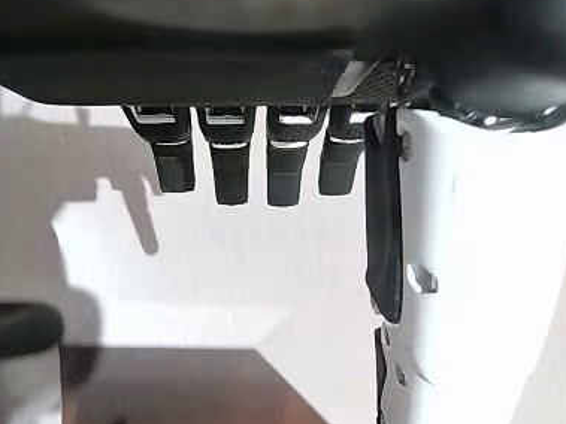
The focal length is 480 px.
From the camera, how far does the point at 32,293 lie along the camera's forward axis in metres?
0.578

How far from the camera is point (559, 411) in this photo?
3.307ft

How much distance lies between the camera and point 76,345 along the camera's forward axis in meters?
0.599

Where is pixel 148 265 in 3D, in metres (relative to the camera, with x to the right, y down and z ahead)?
(-0.181, 0.072, 0.647)

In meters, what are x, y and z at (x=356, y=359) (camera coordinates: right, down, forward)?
(0.119, 0.240, 0.786)

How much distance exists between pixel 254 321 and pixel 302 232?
0.158 metres

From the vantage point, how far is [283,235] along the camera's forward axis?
748 mm

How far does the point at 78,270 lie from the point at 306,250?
337mm

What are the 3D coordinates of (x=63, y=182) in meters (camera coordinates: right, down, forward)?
(-0.276, -0.036, 0.604)

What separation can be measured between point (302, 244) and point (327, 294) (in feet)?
0.303

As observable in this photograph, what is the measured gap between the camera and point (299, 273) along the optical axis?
0.754 m

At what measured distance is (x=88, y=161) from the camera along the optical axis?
24.42 inches

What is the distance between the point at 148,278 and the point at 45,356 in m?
0.155

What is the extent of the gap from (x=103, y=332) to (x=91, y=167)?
21.3 centimetres

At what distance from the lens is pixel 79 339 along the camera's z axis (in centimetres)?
60.0

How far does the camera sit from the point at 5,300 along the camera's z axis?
56.5cm

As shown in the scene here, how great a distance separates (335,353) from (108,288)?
36.6 cm

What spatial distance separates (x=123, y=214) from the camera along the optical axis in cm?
63.7
